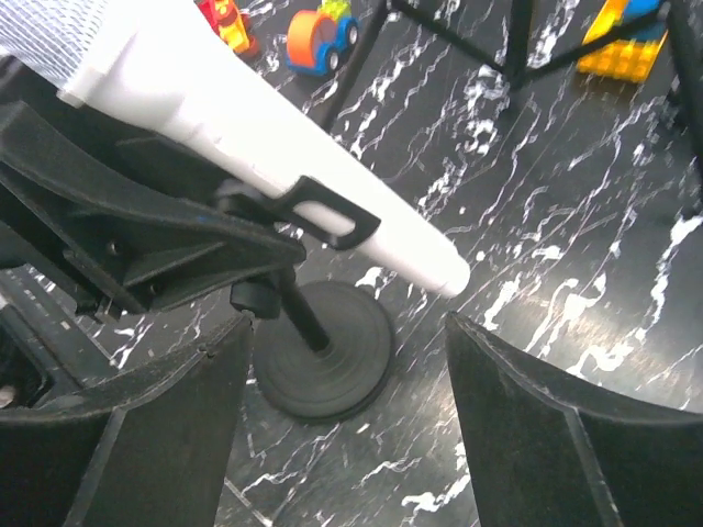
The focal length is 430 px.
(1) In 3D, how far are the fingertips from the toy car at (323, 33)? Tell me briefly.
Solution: 44.4 cm from the fingertips.
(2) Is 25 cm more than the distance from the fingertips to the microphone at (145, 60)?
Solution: yep
